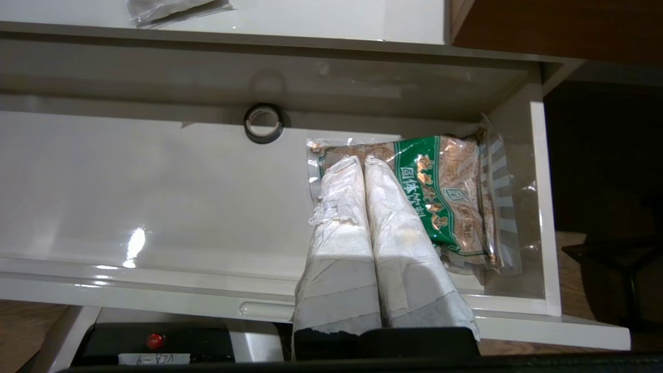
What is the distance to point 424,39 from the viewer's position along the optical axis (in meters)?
0.341

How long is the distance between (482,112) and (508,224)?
0.580ft

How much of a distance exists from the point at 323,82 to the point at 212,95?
19.0 cm

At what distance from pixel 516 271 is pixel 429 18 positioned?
0.316 meters

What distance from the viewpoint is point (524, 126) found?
0.401m

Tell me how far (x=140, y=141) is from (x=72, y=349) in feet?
1.315

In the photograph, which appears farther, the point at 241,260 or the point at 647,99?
the point at 647,99

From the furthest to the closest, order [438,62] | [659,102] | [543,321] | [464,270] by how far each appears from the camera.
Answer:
[659,102]
[464,270]
[438,62]
[543,321]

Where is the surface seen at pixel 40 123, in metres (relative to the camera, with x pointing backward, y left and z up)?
(-0.552, 0.495, 0.112)

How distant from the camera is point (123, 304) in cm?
28.9

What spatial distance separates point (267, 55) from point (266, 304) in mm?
280

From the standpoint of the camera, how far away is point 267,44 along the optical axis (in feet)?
1.190

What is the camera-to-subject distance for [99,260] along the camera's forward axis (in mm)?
497

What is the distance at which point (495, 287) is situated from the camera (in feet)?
1.523

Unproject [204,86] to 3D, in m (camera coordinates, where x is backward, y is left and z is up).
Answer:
(-0.485, 0.190, 0.151)

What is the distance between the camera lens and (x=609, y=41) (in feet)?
1.000

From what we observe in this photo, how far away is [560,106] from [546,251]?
0.846 metres

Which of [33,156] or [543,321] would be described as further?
[33,156]

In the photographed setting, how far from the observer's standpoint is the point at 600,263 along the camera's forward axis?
876mm

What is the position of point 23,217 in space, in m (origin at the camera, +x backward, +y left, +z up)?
(-0.515, 0.488, -0.044)

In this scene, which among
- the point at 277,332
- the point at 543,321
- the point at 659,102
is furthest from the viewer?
the point at 659,102

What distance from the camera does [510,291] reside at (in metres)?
0.421

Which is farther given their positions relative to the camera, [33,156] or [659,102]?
[659,102]
